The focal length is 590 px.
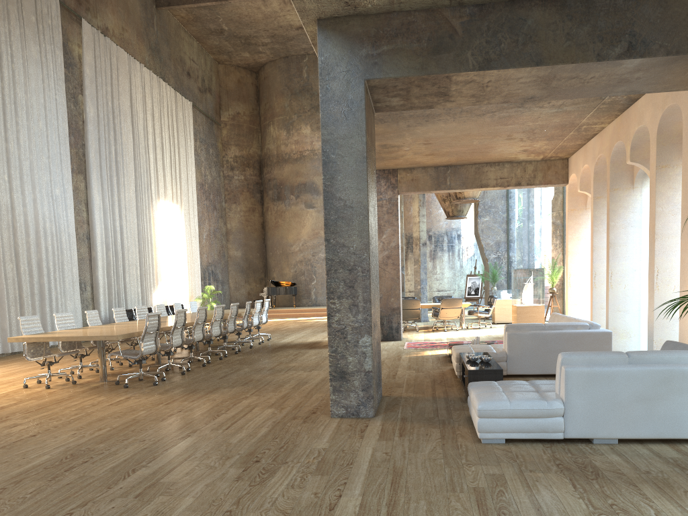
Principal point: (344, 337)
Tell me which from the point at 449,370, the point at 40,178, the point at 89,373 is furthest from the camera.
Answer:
the point at 40,178

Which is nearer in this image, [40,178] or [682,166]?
[682,166]

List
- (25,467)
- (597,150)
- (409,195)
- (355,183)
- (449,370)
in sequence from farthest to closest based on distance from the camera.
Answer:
(409,195) → (597,150) → (449,370) → (355,183) → (25,467)

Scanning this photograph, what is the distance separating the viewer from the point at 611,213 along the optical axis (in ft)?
32.7

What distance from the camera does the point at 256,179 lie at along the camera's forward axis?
2852 cm

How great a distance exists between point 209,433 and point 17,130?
11321mm

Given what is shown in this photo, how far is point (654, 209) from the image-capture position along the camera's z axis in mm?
8050

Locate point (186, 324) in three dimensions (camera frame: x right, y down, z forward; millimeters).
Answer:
(-2678, -221, 10037)

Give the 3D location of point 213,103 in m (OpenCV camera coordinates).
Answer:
(-5.81, -10.50, 26.40)

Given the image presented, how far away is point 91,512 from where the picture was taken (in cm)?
360

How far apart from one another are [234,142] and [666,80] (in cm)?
2418

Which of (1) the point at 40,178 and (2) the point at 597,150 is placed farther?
(1) the point at 40,178

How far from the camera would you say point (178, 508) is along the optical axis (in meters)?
3.62

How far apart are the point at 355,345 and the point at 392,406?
94 cm

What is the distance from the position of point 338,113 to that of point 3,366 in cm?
879

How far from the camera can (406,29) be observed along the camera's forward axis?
551 centimetres

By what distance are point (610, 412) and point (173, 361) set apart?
760 cm

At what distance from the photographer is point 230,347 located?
11996 millimetres

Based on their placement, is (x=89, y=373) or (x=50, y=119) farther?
(x=50, y=119)

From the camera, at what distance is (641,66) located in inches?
215

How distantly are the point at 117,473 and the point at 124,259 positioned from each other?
48.2 ft

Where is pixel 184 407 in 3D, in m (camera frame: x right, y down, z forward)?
(-1.81, 0.79, 6.71)

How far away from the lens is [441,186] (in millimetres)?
13047
